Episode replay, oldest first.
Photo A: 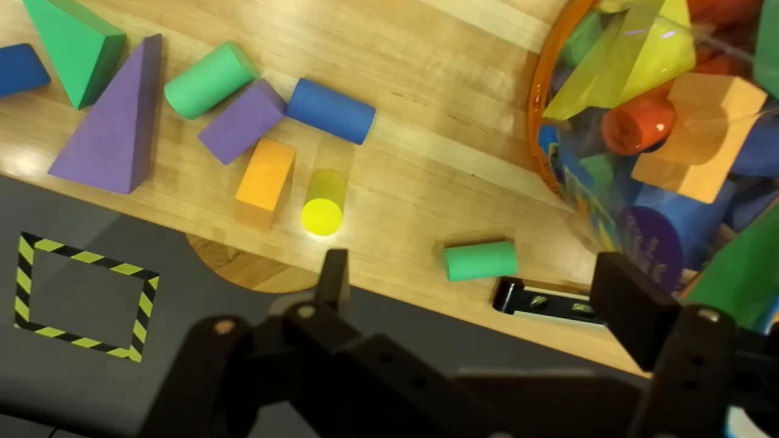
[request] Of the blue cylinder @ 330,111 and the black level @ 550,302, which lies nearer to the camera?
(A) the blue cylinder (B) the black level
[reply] A
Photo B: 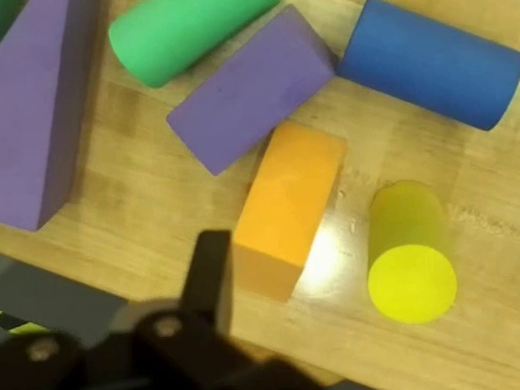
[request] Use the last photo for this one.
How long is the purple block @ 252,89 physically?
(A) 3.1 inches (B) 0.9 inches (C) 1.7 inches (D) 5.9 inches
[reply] A
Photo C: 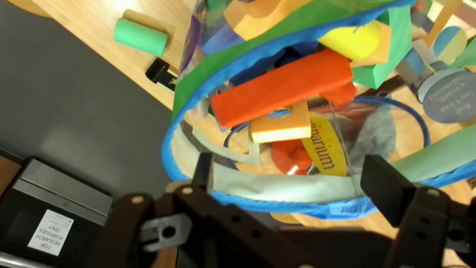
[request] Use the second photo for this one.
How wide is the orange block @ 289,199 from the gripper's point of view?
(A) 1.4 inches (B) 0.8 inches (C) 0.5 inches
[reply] A
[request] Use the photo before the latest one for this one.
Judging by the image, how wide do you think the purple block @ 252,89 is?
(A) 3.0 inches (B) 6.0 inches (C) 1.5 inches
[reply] C
